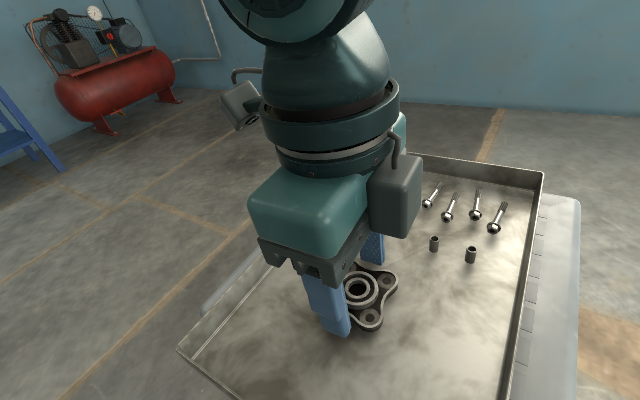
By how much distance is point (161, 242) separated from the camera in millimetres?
1143

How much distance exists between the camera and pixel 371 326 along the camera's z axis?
0.225 metres

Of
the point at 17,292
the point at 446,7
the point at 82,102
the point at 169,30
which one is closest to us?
the point at 17,292

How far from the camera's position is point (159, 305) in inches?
36.20

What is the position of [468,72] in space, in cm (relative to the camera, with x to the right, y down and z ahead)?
(71.6, -61.5, 150.1)

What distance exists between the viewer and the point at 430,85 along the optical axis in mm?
1633

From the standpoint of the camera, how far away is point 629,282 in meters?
0.741

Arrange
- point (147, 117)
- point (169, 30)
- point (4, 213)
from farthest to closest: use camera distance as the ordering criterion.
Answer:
point (169, 30), point (147, 117), point (4, 213)

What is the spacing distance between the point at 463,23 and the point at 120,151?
1.972 meters

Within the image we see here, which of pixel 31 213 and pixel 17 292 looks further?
pixel 31 213

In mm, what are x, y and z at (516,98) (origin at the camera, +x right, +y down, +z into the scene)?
(921, -476, 1459)

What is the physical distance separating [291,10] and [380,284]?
210 millimetres

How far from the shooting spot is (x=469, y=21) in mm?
1378

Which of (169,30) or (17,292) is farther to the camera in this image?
(169,30)

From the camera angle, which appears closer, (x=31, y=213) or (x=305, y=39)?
(x=305, y=39)

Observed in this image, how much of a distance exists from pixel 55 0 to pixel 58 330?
2.262 meters

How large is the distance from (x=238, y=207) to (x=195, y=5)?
173.9 cm

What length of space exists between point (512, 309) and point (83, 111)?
8.081 ft

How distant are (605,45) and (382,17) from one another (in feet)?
3.022

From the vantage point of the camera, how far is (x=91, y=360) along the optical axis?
2.669 feet

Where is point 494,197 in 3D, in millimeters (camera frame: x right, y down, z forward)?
(179, -3, 320)

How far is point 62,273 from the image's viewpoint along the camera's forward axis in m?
1.099

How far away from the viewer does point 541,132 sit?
4.255 ft
